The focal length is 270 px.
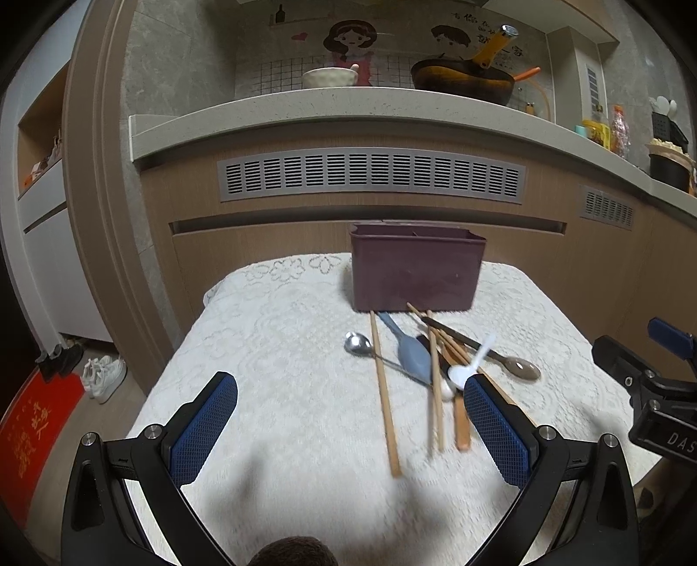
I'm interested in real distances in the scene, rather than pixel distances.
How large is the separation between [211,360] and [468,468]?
11.45 inches

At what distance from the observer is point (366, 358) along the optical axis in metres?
0.291

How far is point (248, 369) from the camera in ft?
0.896

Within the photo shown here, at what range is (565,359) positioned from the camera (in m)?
0.258

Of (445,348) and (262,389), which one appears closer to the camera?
(262,389)

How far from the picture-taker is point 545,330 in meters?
0.313

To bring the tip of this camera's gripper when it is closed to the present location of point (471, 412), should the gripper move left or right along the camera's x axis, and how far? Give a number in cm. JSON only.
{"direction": "right", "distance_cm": 5.2}

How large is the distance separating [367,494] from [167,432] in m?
0.158

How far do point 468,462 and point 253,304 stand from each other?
34.7cm

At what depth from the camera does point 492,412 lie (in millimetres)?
80

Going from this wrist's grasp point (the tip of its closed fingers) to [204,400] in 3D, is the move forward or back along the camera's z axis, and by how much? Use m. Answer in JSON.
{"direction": "back", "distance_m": 0.048}

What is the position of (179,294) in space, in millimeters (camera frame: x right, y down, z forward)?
(-399, 1, 539)

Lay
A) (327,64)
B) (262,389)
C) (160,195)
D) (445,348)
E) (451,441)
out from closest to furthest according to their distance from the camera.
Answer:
(451,441)
(262,389)
(445,348)
(160,195)
(327,64)

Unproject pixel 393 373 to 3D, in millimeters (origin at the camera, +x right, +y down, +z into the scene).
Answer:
(46, 83, 271)

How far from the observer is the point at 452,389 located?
8.99 inches

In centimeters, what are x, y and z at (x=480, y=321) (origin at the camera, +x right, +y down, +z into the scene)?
(18.2, 3.9, 34.1)

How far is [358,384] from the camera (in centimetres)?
25.8

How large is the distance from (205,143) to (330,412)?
0.485 meters

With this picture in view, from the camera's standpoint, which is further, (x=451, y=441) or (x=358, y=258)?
(x=358, y=258)

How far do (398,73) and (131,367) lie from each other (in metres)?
1.260

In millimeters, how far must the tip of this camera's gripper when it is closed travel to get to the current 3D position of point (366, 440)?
114

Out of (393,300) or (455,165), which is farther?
(455,165)

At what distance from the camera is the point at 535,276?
50.9cm

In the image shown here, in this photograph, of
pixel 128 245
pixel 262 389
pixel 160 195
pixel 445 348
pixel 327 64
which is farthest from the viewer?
pixel 327 64

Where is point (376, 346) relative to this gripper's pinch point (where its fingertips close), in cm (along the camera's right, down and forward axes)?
(3.1, 2.5, 17.4)

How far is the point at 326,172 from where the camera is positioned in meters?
0.420

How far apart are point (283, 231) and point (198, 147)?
240 mm
